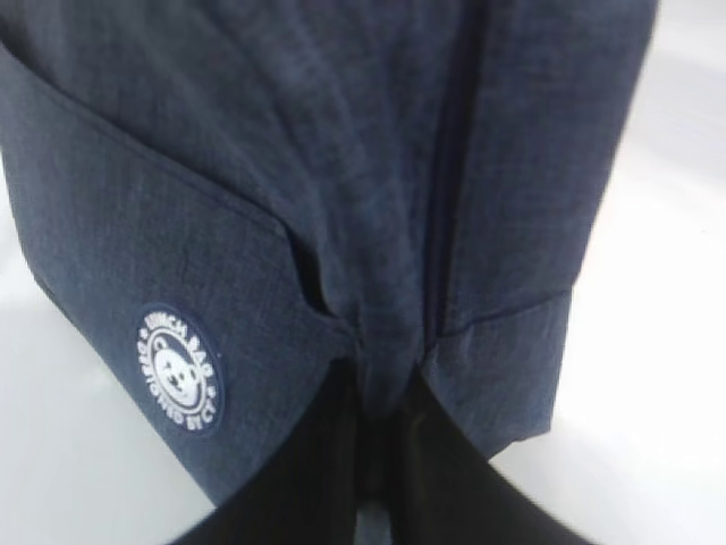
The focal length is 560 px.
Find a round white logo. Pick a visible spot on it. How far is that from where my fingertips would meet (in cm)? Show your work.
Where the fingertips would meet: pixel (372, 401), depth ≈ 12.0 cm
Round white logo: pixel (179, 368), depth ≈ 14.7 cm
Ahead = object depth − fingertip depth = 14.7 − 12.0 = 2.7 cm
Right of the fingertips ≈ -5.0 cm
Down from the fingertips ≈ -0.2 cm
Total distance = √(ahead² + right² + down²) = √(2.7² + (-5.0)² + (-0.2)²) = 5.7 cm
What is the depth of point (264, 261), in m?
0.114
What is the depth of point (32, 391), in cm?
21.4
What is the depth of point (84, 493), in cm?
19.2
